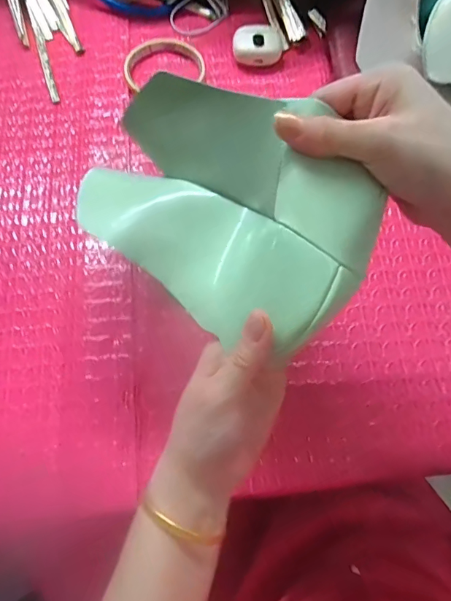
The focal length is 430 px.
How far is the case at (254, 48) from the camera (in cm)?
46.8
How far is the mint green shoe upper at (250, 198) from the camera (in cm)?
24.1
